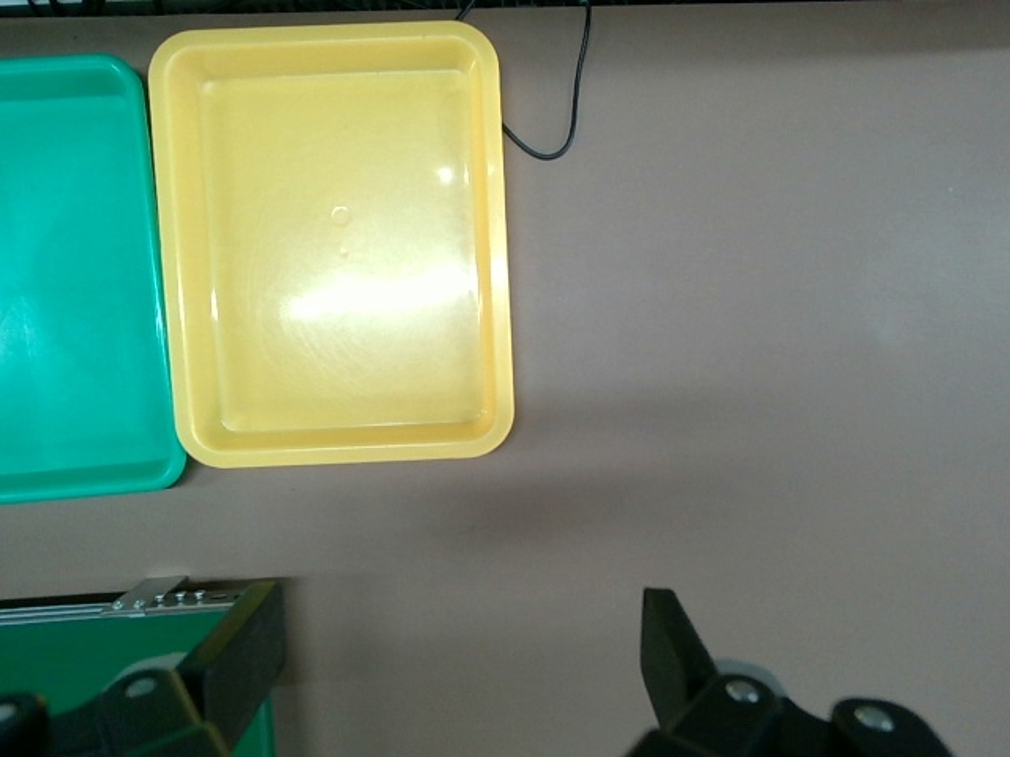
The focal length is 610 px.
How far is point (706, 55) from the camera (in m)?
0.495
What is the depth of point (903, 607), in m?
0.531
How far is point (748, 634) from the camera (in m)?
0.528
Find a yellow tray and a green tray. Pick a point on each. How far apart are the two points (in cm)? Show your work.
Yellow tray: pixel (341, 238), depth ≈ 49.3 cm
Green tray: pixel (70, 268), depth ≈ 48.8 cm
Offset across the image ≈ 22.0 cm
Depth offset = 49.3 − 48.8 = 0.5 cm
Straight-line distance = √(offset across the image² + depth offset²) = √(22.0² + 0.5²) = 22.0 cm
